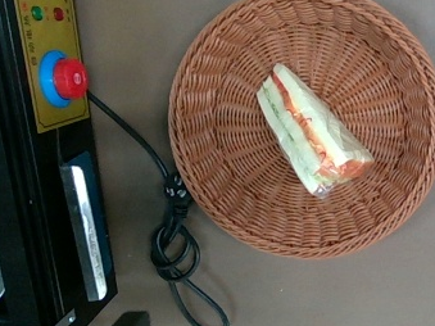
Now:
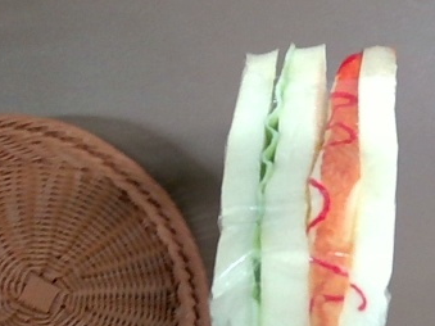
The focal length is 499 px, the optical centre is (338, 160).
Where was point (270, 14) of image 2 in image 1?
out of view
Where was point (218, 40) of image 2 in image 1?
out of view
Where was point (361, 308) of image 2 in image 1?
moved
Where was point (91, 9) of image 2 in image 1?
out of view
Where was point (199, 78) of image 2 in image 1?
out of view
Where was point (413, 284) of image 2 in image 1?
out of view
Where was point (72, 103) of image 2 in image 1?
out of view
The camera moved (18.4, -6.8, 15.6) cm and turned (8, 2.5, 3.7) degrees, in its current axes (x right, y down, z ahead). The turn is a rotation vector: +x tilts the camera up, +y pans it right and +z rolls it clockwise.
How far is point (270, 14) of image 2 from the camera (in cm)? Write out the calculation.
Same point in image 1: out of view, so can't triangulate
Depth by eye ≈ 39.5 cm
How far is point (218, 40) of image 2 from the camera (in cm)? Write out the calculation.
Same point in image 1: out of view, so can't triangulate
Depth by eye ≈ 39.7 cm
